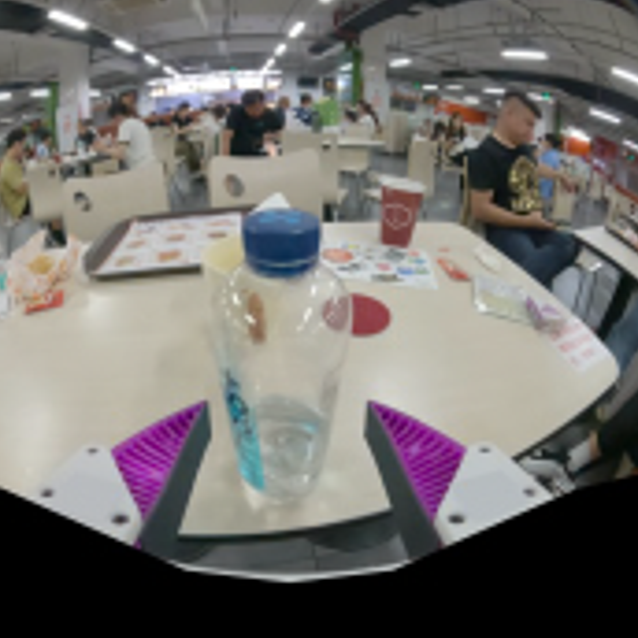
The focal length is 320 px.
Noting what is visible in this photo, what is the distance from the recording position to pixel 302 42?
17.376 ft

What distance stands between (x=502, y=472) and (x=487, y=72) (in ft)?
27.845

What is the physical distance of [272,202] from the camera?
0.685m

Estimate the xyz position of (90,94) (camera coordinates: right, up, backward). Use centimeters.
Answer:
(-492.7, 481.4, -437.1)

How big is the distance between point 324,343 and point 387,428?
0.043m

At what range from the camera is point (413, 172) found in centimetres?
182.5

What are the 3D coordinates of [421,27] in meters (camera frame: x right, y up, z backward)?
(2.133, 5.359, -3.926)

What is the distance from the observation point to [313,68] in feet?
18.908

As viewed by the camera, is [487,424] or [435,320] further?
[435,320]

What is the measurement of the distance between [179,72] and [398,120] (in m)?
4.937

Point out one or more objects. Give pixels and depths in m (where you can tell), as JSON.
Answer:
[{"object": "person", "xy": [513, 179], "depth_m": 1.172}, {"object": "dark tray", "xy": [153, 246], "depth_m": 0.553}, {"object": "red cup", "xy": [398, 216], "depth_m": 0.575}, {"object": "clear plastic water bottle", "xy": [276, 339]}, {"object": "round white table", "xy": [98, 357], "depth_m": 0.321}]

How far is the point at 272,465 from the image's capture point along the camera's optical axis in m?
0.174

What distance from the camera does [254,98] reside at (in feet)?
6.899

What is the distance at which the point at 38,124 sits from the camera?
359.4 cm

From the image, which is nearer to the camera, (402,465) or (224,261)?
(402,465)

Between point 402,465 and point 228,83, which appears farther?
point 228,83

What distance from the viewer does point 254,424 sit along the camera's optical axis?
15.0cm

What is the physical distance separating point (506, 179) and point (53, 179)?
8.770 feet
